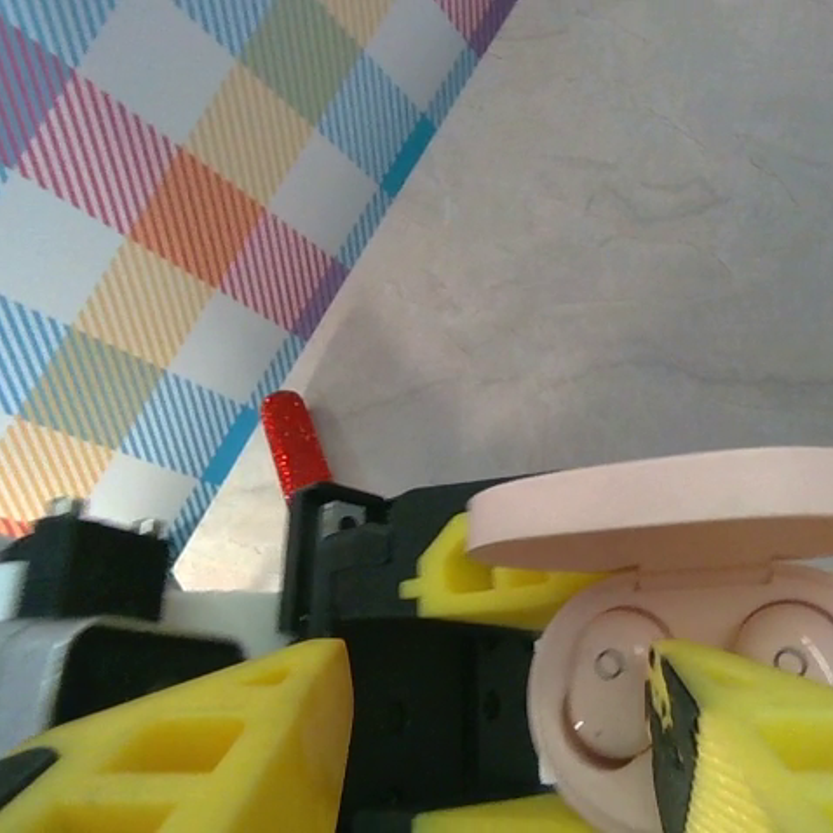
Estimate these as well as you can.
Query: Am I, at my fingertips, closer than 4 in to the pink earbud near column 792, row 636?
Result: Yes.
